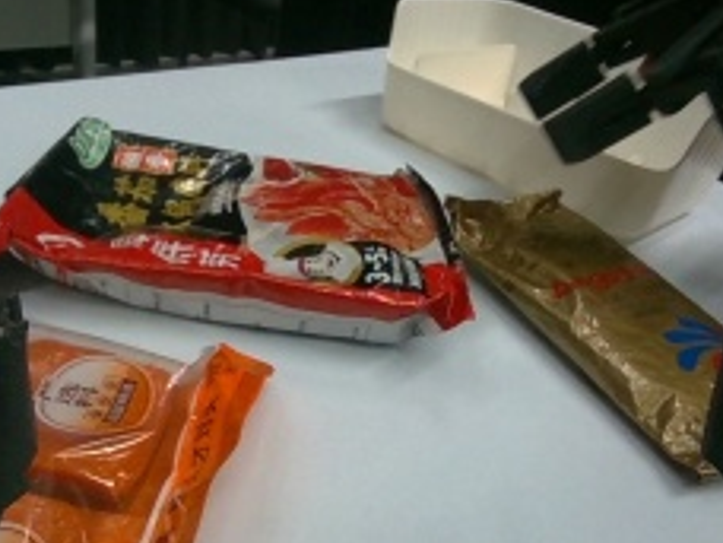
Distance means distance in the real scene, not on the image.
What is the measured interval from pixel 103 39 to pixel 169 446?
2.47 metres

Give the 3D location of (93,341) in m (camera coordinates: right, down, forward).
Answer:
(-0.099, 0.026, 0.246)

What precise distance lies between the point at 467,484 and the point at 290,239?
12.8cm

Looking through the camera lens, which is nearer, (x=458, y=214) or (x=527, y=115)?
(x=458, y=214)

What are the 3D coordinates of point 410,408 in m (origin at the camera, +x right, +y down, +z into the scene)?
(0.019, 0.054, 0.270)

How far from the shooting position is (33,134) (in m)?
0.41

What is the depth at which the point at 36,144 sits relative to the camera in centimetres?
40.0

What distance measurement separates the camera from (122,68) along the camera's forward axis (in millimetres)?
2434

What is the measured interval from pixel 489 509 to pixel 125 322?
159 mm

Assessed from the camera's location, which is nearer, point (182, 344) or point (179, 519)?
point (179, 519)

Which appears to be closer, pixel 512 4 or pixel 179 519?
pixel 179 519

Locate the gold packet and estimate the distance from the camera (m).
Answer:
(600, 312), 0.320 m

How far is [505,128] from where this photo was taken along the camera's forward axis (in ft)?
1.50

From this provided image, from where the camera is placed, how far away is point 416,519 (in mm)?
224

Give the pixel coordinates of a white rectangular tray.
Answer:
(489, 93)

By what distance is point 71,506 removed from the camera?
0.18 metres

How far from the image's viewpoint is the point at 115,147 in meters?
0.36

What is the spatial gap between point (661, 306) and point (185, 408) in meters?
0.23

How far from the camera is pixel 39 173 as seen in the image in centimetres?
30.9
